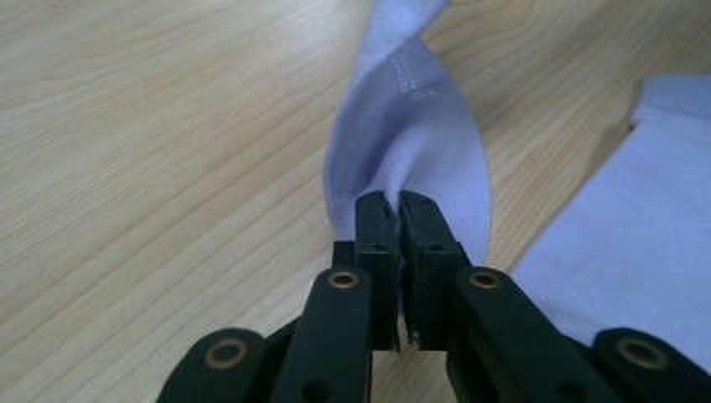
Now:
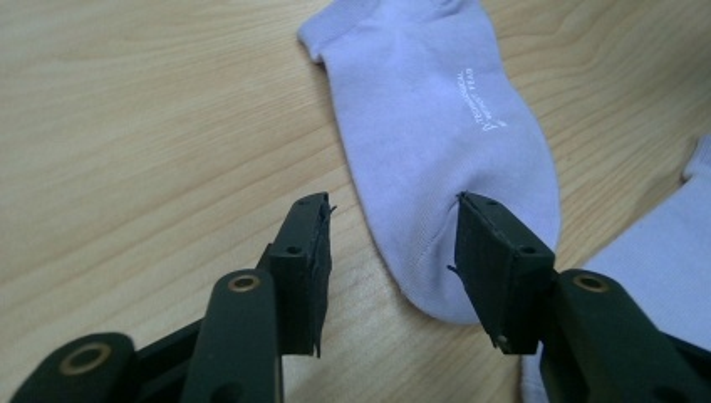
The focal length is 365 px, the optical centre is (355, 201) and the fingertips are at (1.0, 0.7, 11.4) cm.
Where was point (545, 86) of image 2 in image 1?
[484, 55]
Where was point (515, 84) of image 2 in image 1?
[453, 59]
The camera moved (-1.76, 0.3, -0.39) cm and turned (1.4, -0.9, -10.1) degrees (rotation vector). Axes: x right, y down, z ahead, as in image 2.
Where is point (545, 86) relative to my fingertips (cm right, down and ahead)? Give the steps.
Match in image 1: (484, 55)
Lens distortion: small
With the camera's turn undone = (484, 55) rotated by (-1.4, 0.9, 10.1) degrees = (512, 90)
Disparity in x = 512 - 545 = -33 px
Pixels from centre = 512 - 355 = 157 px
Depth = (focal length · move right - pixels from centre · move ahead) / disparity = (365 · (-1.76) - 157 · (-0.39)) / (-33) = (-642.4 - (-61.23)) / (-33) = -581.17 / (-33) = 17.6 cm
Right of the camera = (x - centre x) · depth / focal length = (545 - 355) · 17.6 / 365 = 9.2 cm
Down from the camera = (y - centre y) · depth / focal length = (86 - 201) · 17.6 / 365 = -5.5 cm
From the fingertips = (right, down, depth) - fingertips = (9.2, -5.5, 17.6) - (1.0, 0.7, 11.4) = (8.2, -6.2, 6.2) cm
Between the fingers? no
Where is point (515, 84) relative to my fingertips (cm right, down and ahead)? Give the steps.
Match in image 1: (453, 59)
Lens distortion: small
With the camera's turn undone = (453, 59) rotated by (-1.4, 0.9, 10.1) degrees = (481, 88)
Disparity in x = 481 - 515 = -34 px
Pixels from centre = 481 - 355 = 126 px
Depth = (focal length · move right - pixels from centre · move ahead) / disparity = (365 · (-1.76) - 126 · (-0.39)) / (-34) = (-642.4 - (-49.14)) / (-34) = -593.26 / (-34) = 17.4 cm
Right of the camera = (x - centre x) · depth / focal length = (515 - 355) · 17.4 / 365 = 7.6 cm
Down from the camera = (y - centre y) · depth / focal length = (84 - 201) · 17.4 / 365 = -5.6 cm
From the fingertips = (right, down, depth) - fingertips = (7.6, -5.6, 17.4) - (1.0, 0.7, 11.4) = (6.6, -6.3, 6.0) cm
Between the fingers? no
